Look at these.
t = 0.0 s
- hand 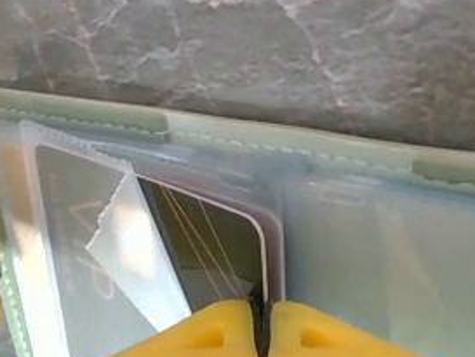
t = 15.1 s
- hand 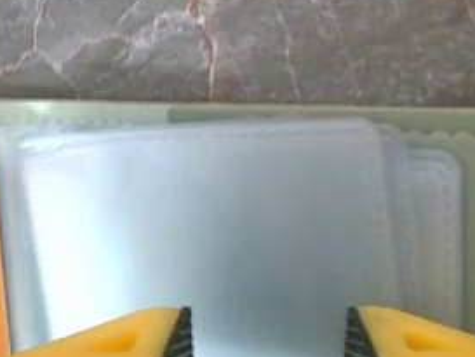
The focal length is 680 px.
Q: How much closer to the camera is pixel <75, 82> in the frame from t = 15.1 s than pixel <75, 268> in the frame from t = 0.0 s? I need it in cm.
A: 2.7 centimeters.
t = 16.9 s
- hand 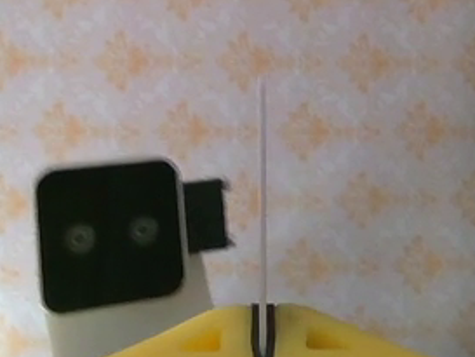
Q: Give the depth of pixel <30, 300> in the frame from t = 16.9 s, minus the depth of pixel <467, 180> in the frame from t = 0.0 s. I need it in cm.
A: 63.1 centimeters.
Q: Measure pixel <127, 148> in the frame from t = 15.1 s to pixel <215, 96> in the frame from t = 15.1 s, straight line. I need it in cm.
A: 1.6 centimeters.
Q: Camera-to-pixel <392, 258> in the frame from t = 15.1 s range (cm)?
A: 9.5 centimeters.
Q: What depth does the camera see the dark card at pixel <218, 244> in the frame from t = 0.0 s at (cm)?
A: 10.6 centimeters.
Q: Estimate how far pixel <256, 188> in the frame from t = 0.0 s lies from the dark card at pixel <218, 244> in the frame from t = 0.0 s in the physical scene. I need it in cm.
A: 1.1 centimeters.
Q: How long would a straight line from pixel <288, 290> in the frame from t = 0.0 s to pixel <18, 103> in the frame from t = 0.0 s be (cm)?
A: 6.8 centimeters.
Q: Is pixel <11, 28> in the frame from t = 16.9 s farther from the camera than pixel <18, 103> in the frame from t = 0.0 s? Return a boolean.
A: True
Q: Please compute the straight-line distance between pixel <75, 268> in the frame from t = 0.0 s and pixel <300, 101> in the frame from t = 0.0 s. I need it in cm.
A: 6.7 centimeters.
